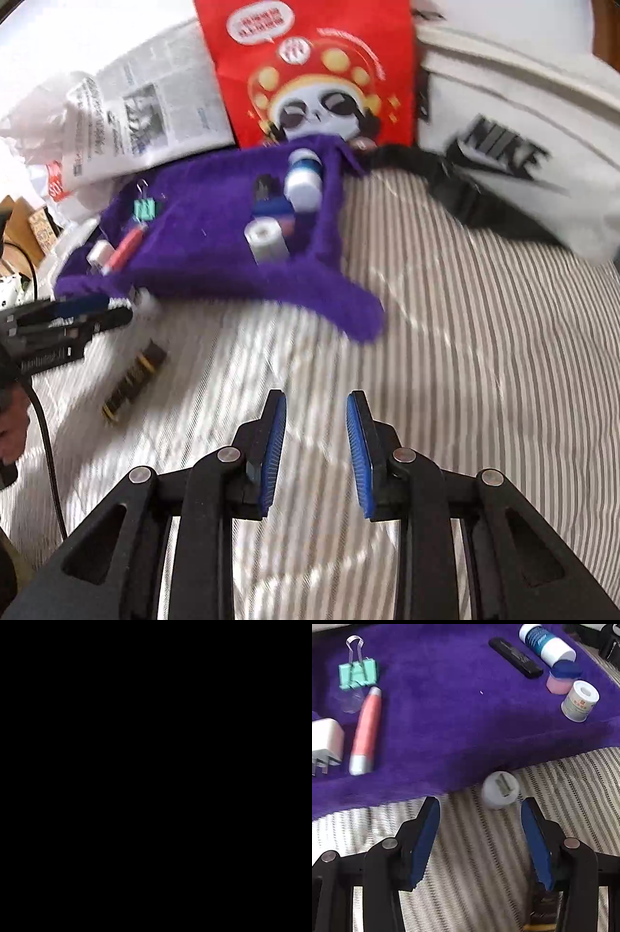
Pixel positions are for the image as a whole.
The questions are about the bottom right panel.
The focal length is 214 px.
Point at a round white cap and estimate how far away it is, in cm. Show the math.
Pixel: (500, 788)
Edge pixels: (481, 790), (519, 790)
Size in pixels = 519 - 481 = 38 px
Actual size: about 2.5 cm
Distance = focal length * actual size / size in pixels = 214 * 2.5 / 38 = 14.1 cm
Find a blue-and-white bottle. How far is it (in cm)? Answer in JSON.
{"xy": [546, 644], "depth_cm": 22.1}
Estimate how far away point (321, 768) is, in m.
0.140
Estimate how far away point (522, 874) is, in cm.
12.5
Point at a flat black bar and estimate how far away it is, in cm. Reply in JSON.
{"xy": [515, 658], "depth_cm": 22.6}
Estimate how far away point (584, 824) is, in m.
0.147
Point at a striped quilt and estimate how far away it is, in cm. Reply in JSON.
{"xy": [605, 802], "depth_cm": 16.0}
